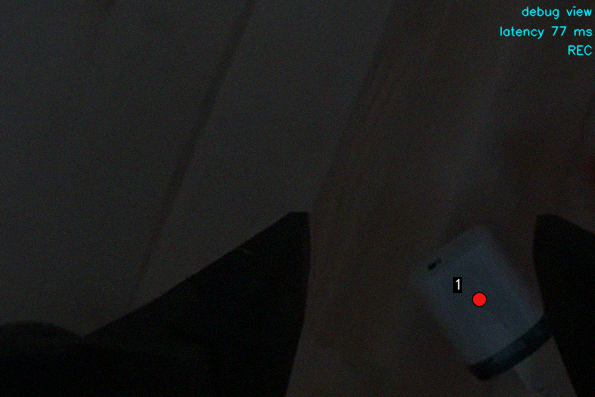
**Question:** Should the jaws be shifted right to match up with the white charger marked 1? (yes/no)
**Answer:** yes

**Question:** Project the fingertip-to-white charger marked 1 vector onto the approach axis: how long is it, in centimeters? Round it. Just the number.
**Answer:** 3

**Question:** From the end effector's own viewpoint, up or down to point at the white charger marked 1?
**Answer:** down

